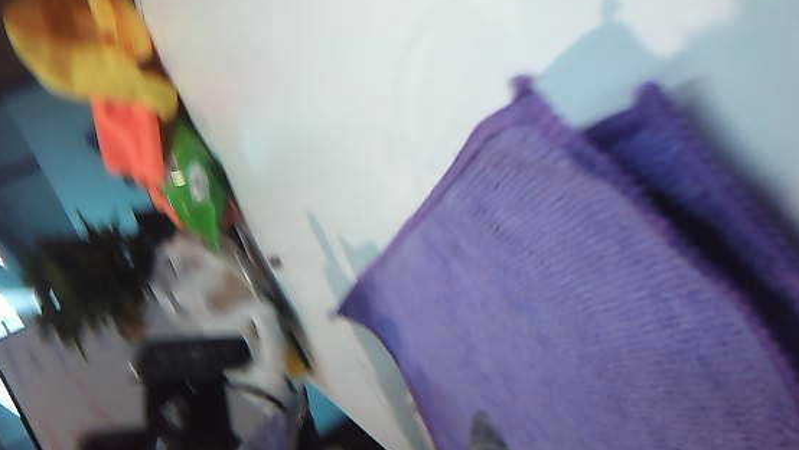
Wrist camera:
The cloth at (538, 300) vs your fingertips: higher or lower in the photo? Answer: The cloth at (538, 300) is higher in the photo.
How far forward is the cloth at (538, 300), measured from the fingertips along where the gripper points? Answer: Estimated 92 millimetres.
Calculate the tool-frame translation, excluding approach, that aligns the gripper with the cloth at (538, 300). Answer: It's 37 millimetres to the right and 64 millimetres down.
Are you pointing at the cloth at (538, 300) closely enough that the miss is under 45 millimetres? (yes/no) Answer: No.
